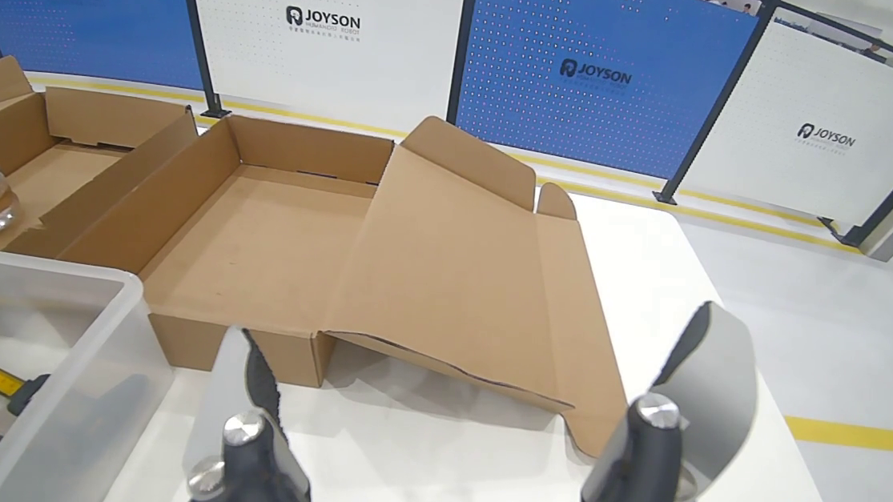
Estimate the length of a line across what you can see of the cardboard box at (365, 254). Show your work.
Actual size ≈ 48.3 cm
Edge pixels: (119, 201), (600, 305)
Apparent size = sqrt((600 - 119)^2 + (305 - 201)^2) = 492 px
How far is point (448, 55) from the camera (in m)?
2.054
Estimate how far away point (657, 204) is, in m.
2.304
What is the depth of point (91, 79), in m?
2.239
